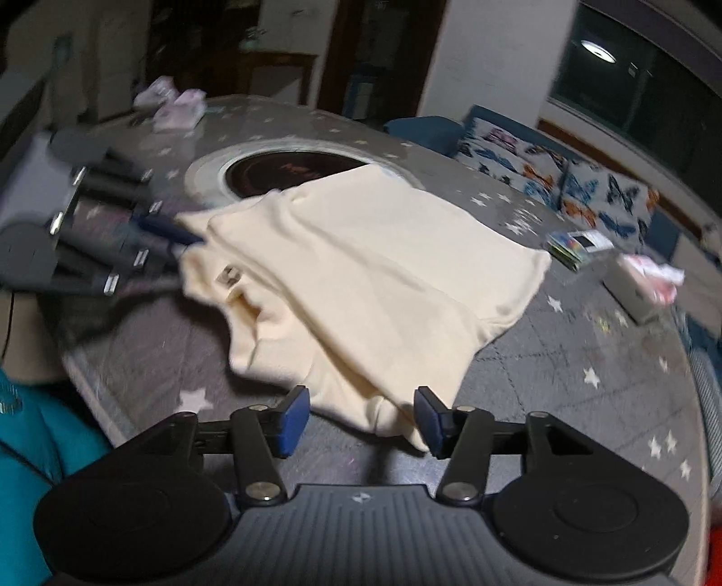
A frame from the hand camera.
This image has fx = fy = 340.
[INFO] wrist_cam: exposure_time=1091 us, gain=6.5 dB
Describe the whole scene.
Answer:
A cream-colored cloth lies partly folded on a gray table decorated with white stars. Black gripper fingers with blue pads reach in from the bottom, and another dark gripper is at the left. Behind the table are a blue seat with butterfly-print cushions, a window and a doorway.
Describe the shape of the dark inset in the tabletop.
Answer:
The dark inset is round, with a pale ring around it.
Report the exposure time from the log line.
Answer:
1091 us
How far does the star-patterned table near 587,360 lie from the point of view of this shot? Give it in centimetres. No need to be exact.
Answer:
26 cm
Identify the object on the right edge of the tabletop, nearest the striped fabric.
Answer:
It is a tissue box with pinkish-white tissue sticking out of the top.
